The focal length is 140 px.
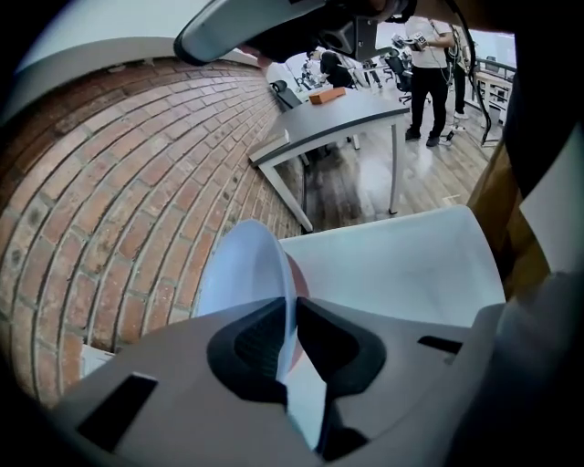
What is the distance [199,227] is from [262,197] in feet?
1.502

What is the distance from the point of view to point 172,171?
35.0 cm

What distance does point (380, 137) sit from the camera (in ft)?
5.426

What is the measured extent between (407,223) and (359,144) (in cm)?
214.8

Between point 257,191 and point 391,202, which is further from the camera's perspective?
point 391,202

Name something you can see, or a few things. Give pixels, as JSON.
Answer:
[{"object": "pink plate", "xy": [298, 279]}]

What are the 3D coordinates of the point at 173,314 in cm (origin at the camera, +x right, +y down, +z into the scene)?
(-31.9, 22.4, 27.7)

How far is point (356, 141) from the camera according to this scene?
1703 millimetres

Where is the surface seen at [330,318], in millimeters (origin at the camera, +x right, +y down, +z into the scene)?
(24, 52, 73)

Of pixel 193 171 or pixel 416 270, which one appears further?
pixel 193 171

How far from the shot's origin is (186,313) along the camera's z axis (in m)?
0.311

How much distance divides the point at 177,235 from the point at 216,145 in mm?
459

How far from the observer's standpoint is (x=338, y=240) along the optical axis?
247 mm

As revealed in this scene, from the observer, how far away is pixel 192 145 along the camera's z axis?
425mm

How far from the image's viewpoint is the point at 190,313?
0.319 meters

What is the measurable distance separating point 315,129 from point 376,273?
28.51 inches

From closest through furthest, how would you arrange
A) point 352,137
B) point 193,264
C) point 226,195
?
point 193,264
point 226,195
point 352,137

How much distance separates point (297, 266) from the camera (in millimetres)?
215
